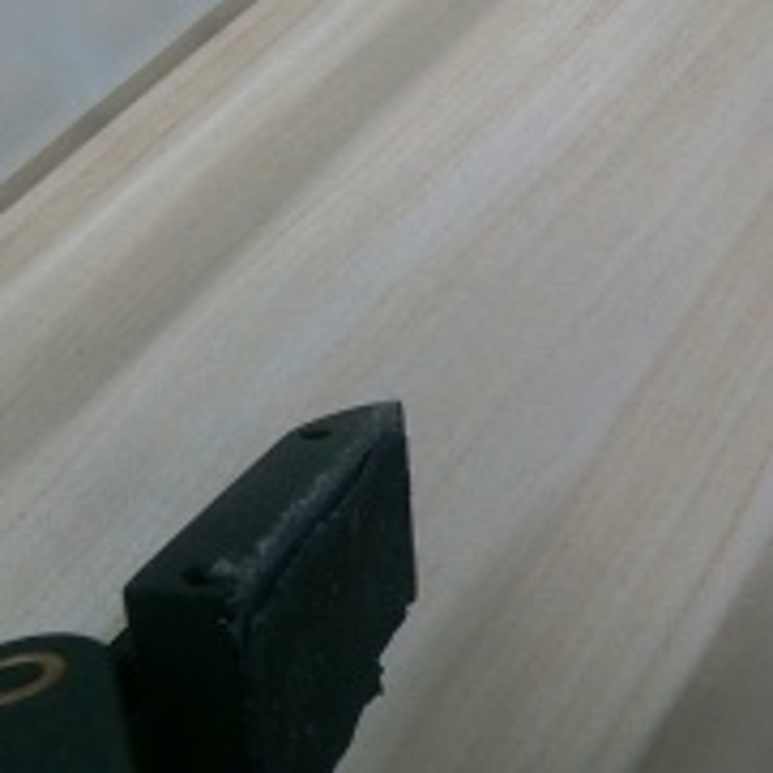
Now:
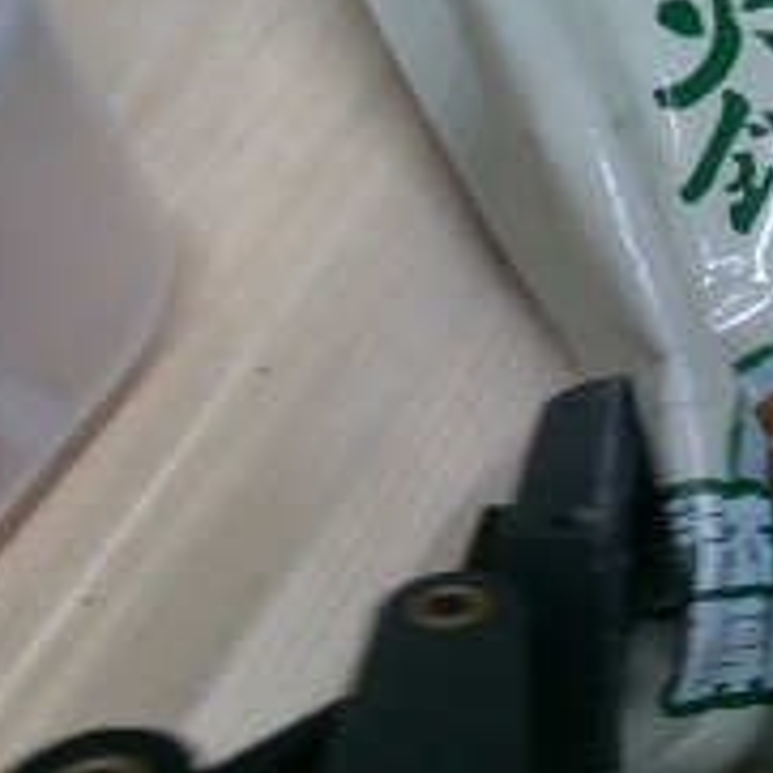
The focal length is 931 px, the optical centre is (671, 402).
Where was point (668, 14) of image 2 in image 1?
out of view
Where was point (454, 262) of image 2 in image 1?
out of view
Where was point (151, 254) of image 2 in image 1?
out of view
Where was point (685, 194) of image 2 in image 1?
out of view
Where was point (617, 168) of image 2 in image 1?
out of view
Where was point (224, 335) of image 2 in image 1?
out of view
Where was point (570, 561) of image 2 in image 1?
on the gripper
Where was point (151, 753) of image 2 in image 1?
on the gripper
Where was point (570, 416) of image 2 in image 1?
on the gripper
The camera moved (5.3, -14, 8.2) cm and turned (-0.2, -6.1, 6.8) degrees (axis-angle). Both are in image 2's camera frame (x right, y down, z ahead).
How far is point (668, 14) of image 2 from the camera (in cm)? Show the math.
Same point in image 1: out of view, so can't triangulate
Depth by eye ≈ 11.0 cm
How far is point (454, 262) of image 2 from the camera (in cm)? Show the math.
Same point in image 1: out of view, so can't triangulate
Depth by eye ≈ 12.7 cm
